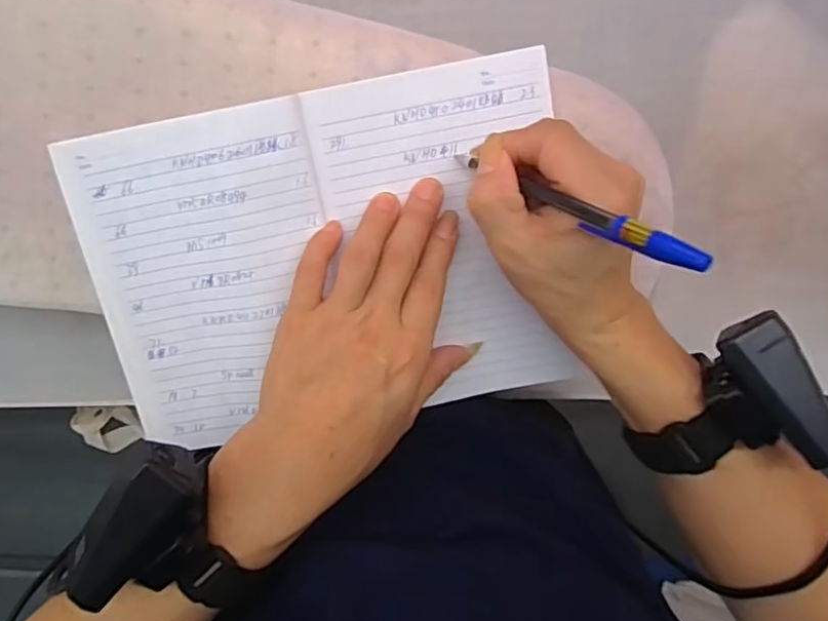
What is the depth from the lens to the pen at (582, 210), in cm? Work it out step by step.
Edge pixels: (461, 155), (707, 271)
Physical span across the line of sight: about 13.0 cm
Span in pixels = sqrt((707 - 461)^2 + (271 - 155)^2) = 272 px
Focal length: about 600 px
Distance = focal length * physical span / span in pixels = 600 * 13.0 / 272 = 28.7 cm
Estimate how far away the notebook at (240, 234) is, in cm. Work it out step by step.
Edge pixels: (64, 201), (553, 106)
Physical span across the line of sight: about 30.1 cm
Span in pixels = sqrt((553 - 64)^2 + (201 - 106)^2) = 498 px
Distance = focal length * physical span / span in pixels = 600 * 30.1 / 498 = 36.3 cm
